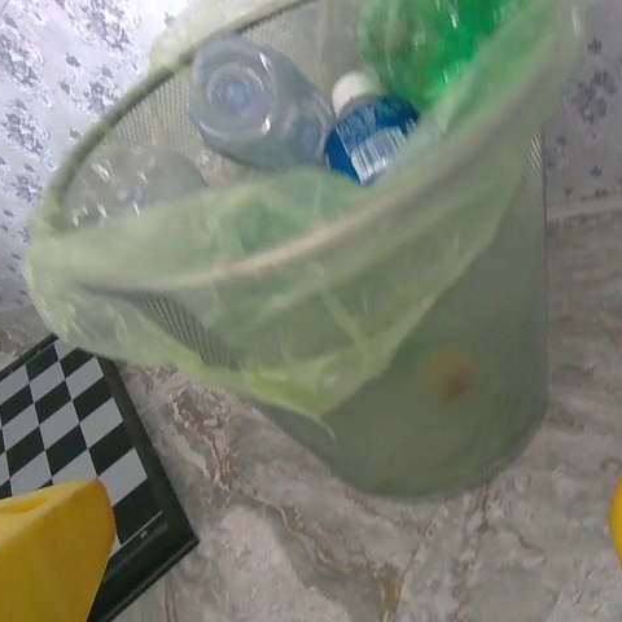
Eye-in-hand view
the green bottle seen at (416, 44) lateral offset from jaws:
right 2.8 cm
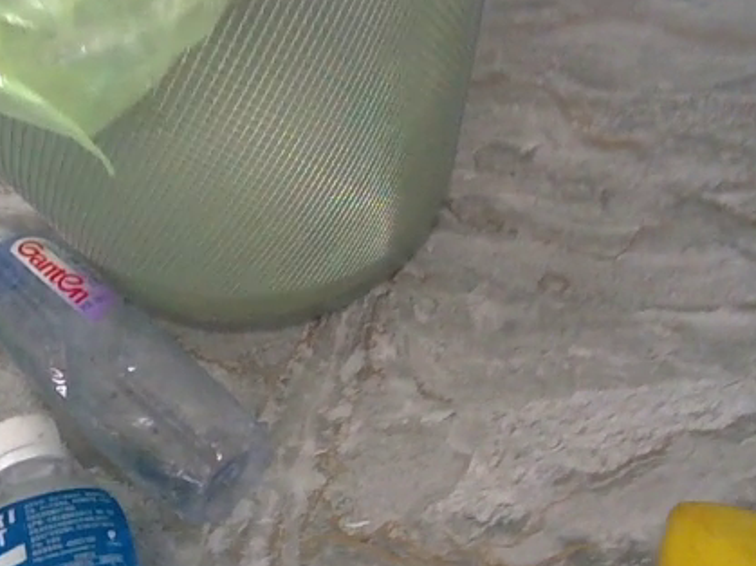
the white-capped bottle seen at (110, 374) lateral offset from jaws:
left 8.1 cm
